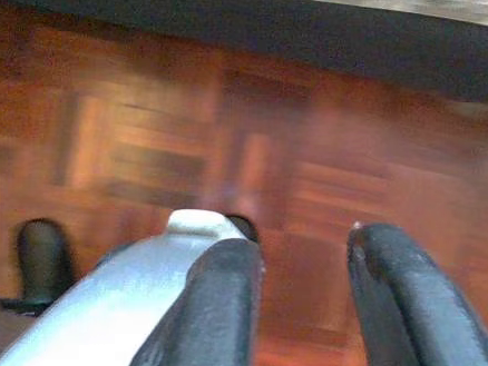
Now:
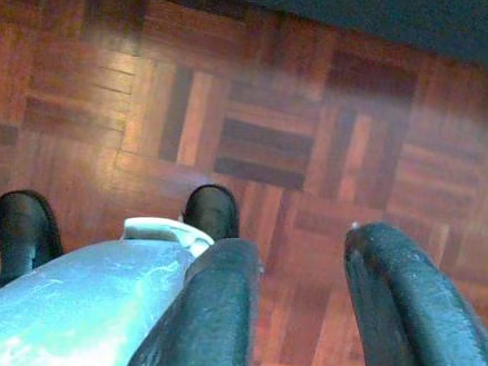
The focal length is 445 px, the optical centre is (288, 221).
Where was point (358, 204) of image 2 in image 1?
[255, 227]
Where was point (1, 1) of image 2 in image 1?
out of view
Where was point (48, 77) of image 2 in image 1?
out of view
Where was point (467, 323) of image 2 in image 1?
on the gripper
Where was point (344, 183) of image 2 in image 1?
[241, 207]
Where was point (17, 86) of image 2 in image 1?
out of view
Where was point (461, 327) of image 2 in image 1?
on the gripper
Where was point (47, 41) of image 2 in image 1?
out of view
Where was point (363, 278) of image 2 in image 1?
on the gripper
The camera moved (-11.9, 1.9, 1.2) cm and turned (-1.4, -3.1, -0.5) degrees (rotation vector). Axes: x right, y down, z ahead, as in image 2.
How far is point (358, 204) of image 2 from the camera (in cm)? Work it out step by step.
Match in image 1: (255, 227)
Lens distortion: small
Without the rotation = (255, 227) rotated by (1.4, 3.1, 0.5) degrees = (279, 216)
Disparity in x = 279 − 358 = -79 px
Pixels from centre = 279 − 288 = -9 px
Depth = (focal length × move right − pixels from centre × move ahead) / disparity = (445 × (-11.9) − (-9) × 1.2) / (-79) = (-5295.5 − (-10.8)) / (-79) = -5284.7 / (-79) = 66.9 cm
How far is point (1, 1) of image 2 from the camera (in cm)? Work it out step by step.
Match in image 1: out of view, so can't triangulate
Depth ≈ 58.8 cm
